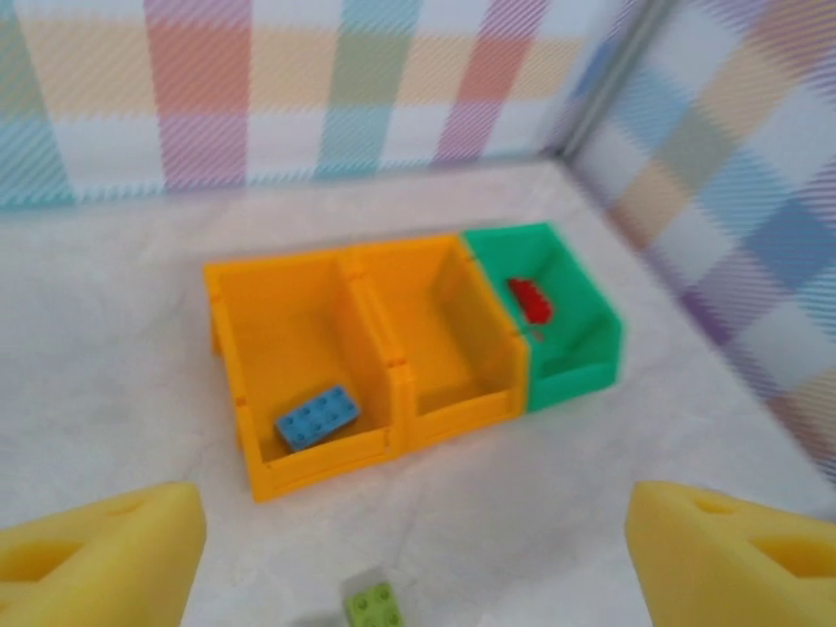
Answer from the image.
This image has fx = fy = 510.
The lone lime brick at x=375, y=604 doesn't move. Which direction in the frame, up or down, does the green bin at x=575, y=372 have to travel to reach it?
Down.

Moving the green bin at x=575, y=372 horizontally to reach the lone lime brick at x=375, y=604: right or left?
Left.

